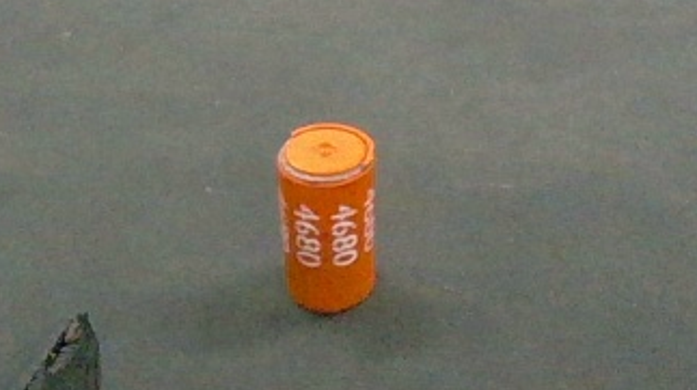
The true width of the orange cap at (331, 218) is 0.041 m.
End to end, the orange cap at (331, 218) spans about 0.089 m.
The orange cap at (331, 218) appears at a camera distance of 0.380 m.
